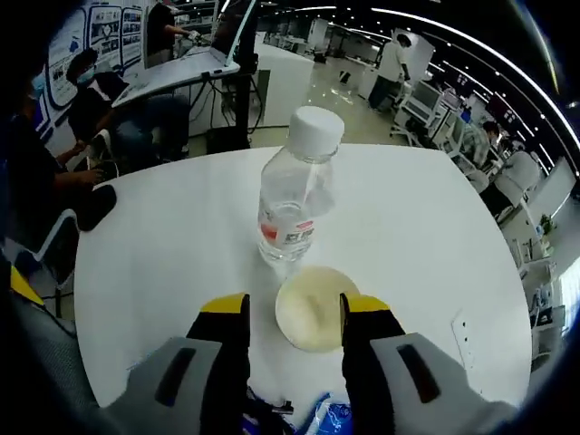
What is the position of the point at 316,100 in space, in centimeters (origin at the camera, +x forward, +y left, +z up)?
(257.9, -36.8, 175.3)

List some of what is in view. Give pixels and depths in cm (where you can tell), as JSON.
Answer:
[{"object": "white worktop", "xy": [154, 273], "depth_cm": 18.0}, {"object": "bottle", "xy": [294, 213], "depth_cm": 13.4}, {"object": "paper cup", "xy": [311, 309]}]

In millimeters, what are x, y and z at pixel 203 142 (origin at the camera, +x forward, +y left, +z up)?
(1479, 785, 625)

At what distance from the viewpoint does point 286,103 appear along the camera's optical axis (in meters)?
1.575

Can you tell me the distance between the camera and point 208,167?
0.297 meters

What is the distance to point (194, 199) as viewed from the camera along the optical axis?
9.97 inches

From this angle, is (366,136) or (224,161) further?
(366,136)

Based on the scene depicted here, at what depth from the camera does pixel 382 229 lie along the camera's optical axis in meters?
0.285

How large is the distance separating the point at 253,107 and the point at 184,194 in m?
1.821

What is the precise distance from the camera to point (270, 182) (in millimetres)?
132

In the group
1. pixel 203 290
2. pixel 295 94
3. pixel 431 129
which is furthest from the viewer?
pixel 431 129

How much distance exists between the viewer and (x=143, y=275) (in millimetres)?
174

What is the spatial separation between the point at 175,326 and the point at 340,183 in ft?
1.072

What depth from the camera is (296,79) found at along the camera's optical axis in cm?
137.5

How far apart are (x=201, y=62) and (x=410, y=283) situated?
1.973 feet

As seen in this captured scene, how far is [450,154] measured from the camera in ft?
4.859

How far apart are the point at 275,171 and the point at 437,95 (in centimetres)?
260.5
